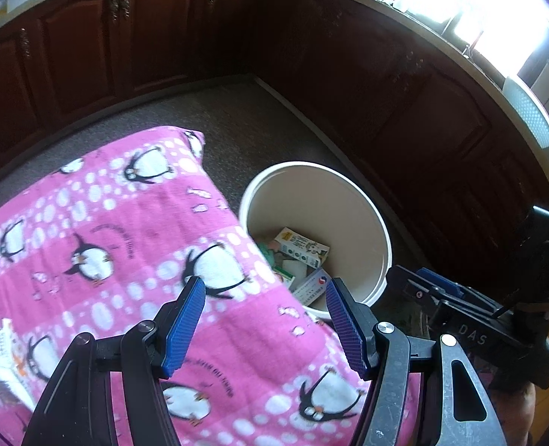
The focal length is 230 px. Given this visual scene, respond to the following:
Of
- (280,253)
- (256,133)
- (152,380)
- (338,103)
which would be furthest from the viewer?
(256,133)

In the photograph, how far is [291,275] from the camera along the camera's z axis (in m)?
0.50

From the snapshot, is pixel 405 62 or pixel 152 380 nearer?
pixel 152 380

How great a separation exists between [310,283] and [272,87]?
1.21 meters

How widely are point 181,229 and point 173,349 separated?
0.477 feet

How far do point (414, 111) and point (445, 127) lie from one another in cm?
13.8

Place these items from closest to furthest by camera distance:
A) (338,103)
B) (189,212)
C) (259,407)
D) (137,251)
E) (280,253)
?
(259,407) → (137,251) → (189,212) → (280,253) → (338,103)

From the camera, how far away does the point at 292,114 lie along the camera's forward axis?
4.070 ft

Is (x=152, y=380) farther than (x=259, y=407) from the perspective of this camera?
No

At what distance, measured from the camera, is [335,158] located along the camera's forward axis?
1140 mm

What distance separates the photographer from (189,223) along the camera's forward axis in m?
0.20

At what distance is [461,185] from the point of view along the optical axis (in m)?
0.67

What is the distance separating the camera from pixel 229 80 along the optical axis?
1.23 metres

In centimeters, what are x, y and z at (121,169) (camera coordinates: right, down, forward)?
(-16.5, -5.9, 20.8)

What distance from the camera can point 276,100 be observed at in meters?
1.28

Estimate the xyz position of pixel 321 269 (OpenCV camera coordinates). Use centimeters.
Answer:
(10.2, 9.9, 48.5)

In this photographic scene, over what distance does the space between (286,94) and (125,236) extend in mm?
1275

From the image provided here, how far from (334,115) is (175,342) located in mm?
1155

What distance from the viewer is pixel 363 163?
102.2cm

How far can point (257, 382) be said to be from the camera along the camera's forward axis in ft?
0.49

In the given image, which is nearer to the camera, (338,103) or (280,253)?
(280,253)

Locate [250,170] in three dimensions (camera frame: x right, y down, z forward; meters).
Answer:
(-0.102, -0.221, 0.960)

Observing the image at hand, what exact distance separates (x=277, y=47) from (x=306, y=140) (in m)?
0.58
